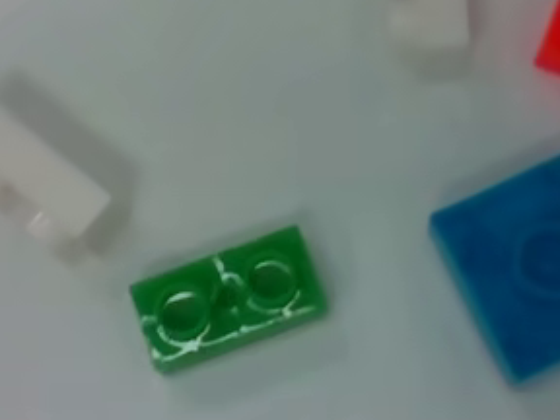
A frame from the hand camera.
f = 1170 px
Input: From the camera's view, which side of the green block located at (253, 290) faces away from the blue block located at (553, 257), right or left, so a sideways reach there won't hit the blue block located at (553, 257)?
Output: left
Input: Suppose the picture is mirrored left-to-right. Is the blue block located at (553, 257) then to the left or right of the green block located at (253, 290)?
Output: left
